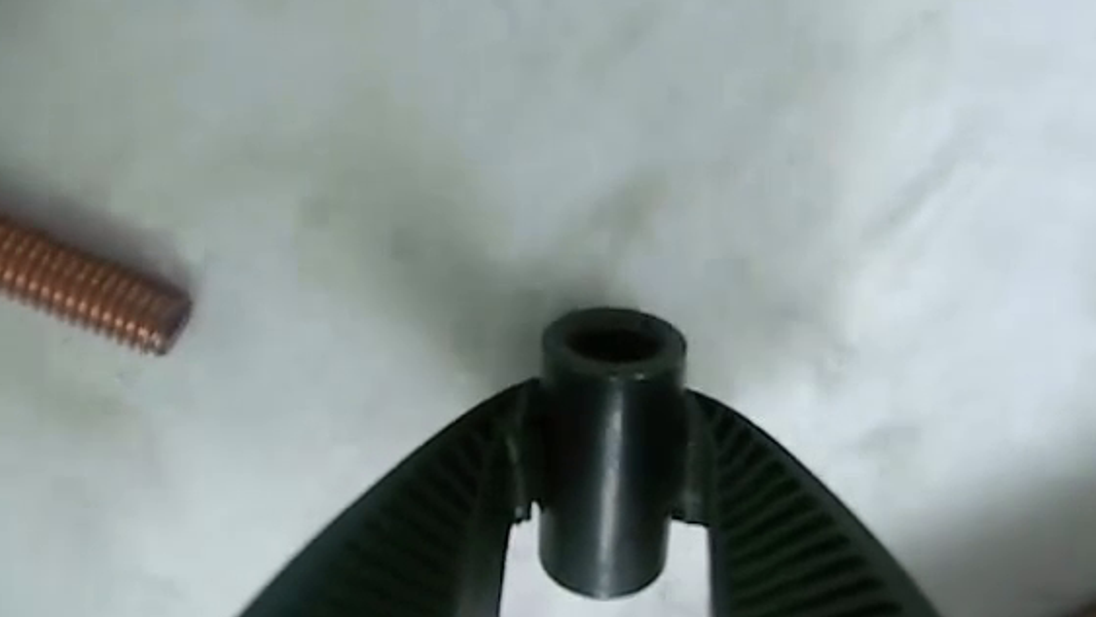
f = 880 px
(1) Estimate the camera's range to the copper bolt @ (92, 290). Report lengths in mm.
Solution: approximately 110mm
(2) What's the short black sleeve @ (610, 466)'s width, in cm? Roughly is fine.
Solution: approximately 2cm
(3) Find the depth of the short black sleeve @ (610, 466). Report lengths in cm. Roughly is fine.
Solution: approximately 11cm
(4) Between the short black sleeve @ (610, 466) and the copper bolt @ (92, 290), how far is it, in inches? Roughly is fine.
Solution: approximately 3in
